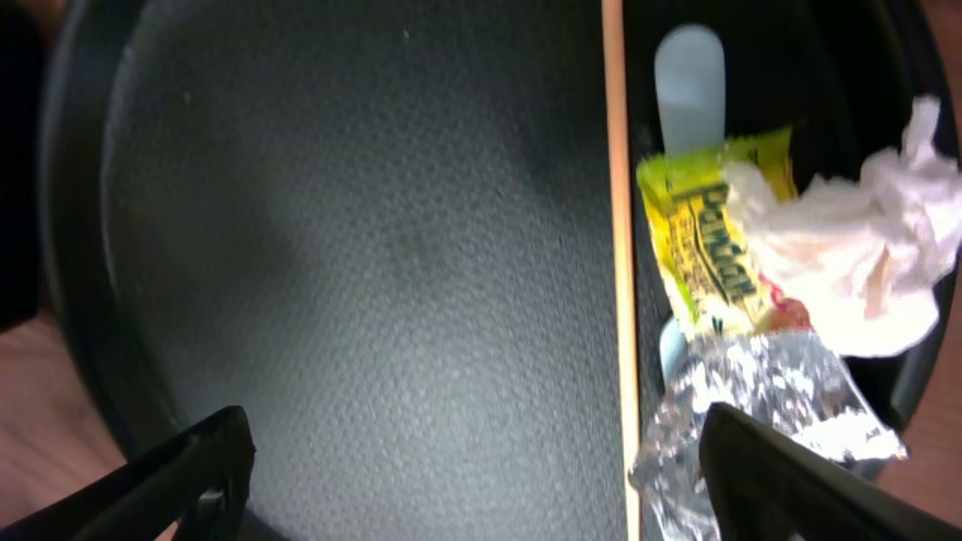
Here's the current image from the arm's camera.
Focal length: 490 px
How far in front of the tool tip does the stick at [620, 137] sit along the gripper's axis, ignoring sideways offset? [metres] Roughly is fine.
approx. 0.11 m
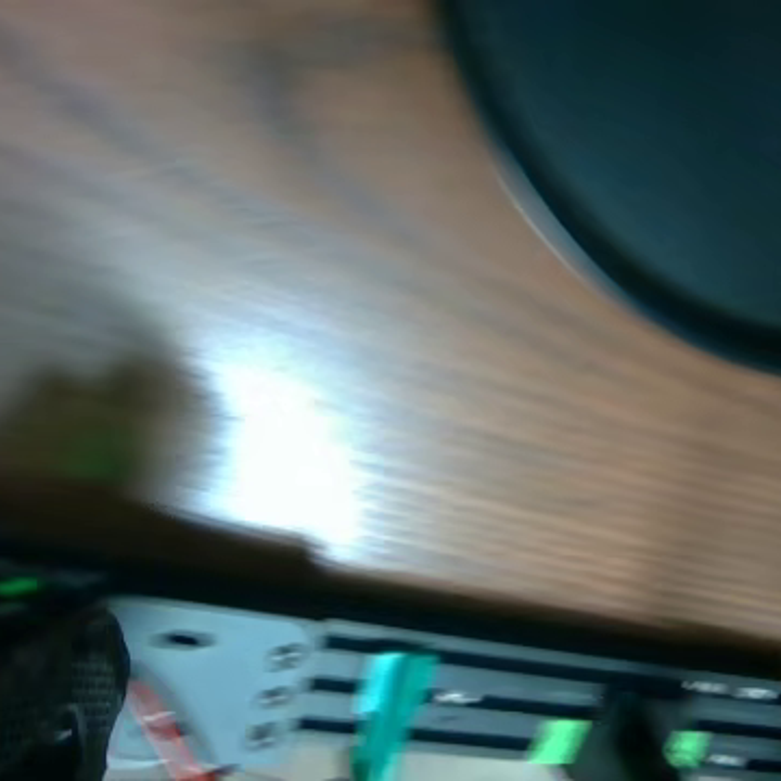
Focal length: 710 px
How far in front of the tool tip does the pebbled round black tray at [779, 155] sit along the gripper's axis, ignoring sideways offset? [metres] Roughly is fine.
approx. 0.19 m
